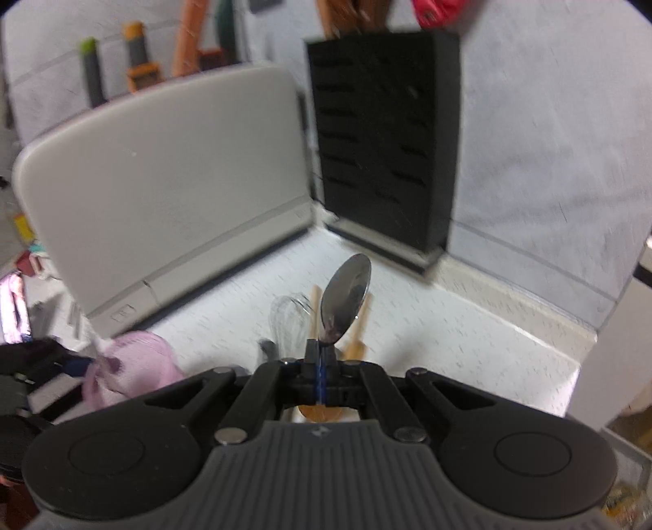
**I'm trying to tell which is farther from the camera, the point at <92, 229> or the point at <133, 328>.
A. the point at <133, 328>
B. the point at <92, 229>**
A

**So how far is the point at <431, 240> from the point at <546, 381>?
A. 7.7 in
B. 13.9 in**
A

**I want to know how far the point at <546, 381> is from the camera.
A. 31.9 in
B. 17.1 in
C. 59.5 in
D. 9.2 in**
D

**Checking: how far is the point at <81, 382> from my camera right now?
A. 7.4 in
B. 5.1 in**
A

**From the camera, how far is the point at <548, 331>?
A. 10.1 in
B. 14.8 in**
A

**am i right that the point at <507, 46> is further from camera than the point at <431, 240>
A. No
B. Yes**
A

